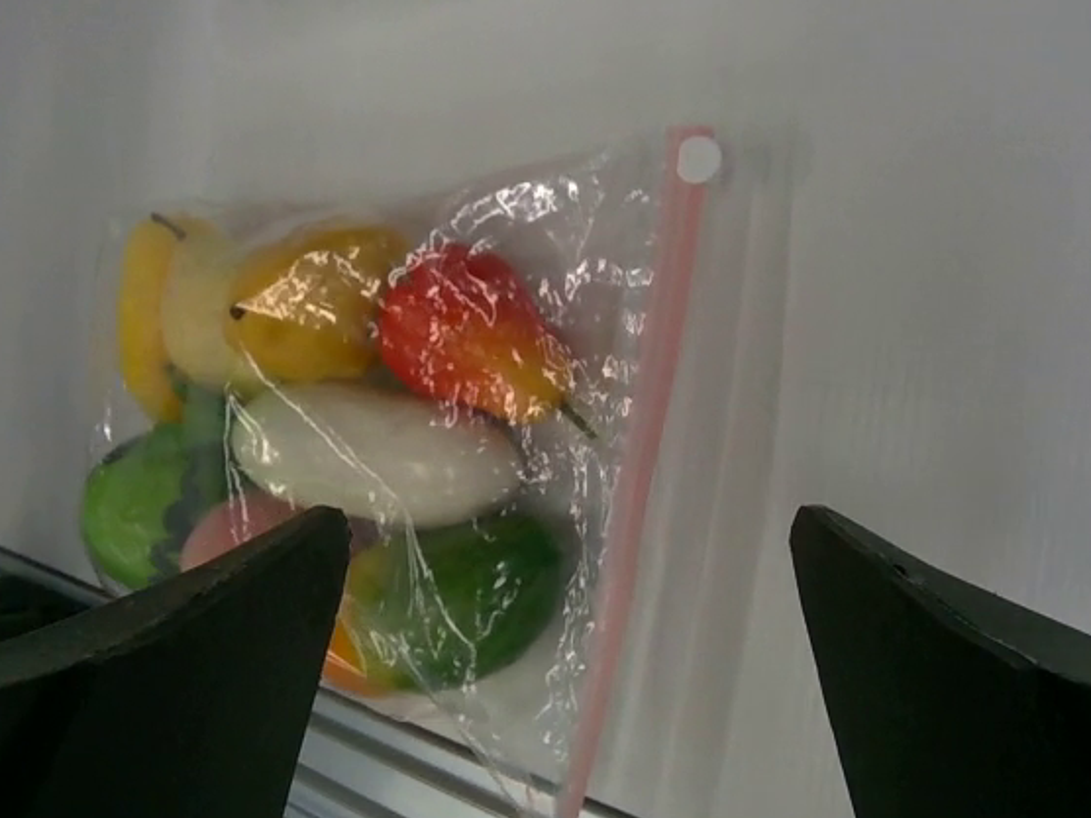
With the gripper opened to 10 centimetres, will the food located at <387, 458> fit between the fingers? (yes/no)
Yes.

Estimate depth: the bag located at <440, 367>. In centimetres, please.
29.6 centimetres.

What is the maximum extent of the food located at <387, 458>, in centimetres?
11.5 centimetres.

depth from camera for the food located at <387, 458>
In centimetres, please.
29.1 centimetres.

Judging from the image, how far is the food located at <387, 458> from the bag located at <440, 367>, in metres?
0.040 metres.

